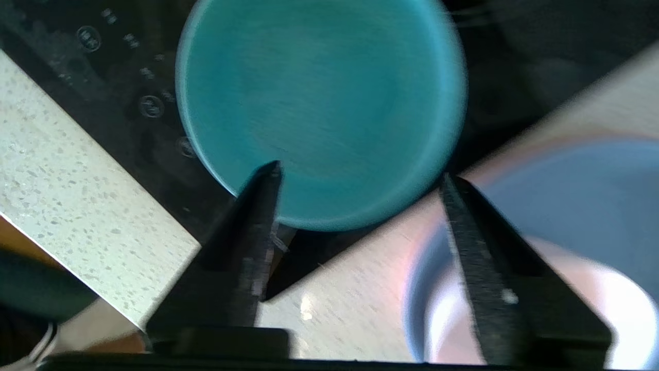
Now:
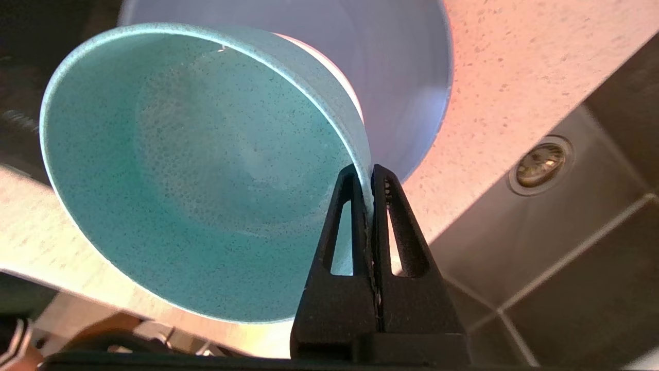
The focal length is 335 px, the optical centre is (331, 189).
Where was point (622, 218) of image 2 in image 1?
out of view
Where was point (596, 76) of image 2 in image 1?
out of view
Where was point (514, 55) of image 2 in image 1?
out of view
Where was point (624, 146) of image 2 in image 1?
out of view
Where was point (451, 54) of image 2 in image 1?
out of view
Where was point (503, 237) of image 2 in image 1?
out of view
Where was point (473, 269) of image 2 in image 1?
out of view
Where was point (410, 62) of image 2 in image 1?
out of view
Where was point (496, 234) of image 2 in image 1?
out of view
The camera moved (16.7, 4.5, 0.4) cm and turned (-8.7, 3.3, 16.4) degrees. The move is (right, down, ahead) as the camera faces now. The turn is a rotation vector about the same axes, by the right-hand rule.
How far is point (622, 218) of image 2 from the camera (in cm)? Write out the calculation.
In image 1: out of view, so can't triangulate
Estimated depth ~ 66.4 cm
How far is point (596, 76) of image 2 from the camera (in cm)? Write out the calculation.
In image 1: out of view, so can't triangulate
Estimated depth ~ 28.3 cm
